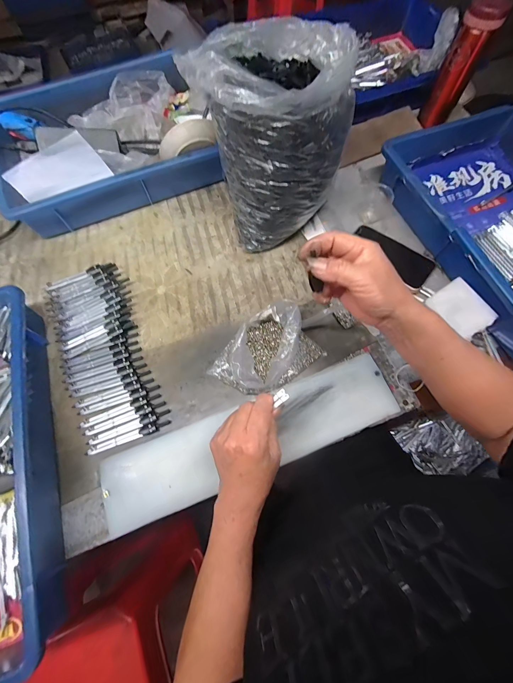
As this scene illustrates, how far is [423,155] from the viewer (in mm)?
529

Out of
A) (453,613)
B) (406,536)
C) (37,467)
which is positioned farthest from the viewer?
(37,467)

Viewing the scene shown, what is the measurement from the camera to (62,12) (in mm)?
1443

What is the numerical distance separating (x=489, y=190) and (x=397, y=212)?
181mm

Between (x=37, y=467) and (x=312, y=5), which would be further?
(x=312, y=5)

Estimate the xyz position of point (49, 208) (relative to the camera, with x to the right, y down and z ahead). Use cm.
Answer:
(-32.6, -21.0, 43.9)

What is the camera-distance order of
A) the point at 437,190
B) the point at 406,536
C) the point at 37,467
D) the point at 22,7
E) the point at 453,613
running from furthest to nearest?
the point at 22,7 → the point at 437,190 → the point at 37,467 → the point at 406,536 → the point at 453,613

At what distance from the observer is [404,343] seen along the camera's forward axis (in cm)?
29.0

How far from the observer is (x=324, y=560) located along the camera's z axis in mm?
242

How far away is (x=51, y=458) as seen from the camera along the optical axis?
0.357m

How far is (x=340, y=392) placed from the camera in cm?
39.5

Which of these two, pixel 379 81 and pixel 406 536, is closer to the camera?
pixel 406 536

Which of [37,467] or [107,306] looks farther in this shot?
[107,306]

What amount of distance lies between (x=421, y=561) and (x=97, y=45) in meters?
2.396

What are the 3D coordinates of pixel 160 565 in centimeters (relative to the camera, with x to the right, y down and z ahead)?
(-17.2, 40.3, 49.9)

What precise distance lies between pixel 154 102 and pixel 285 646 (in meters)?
0.740

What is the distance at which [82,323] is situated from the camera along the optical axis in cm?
43.3

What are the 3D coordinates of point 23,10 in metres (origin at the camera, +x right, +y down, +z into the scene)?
(-1.159, -1.651, 1.385)

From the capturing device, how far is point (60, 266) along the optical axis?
1.584 ft

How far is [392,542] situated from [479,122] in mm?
716

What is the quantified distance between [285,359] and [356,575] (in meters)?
0.229

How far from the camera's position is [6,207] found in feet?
1.391
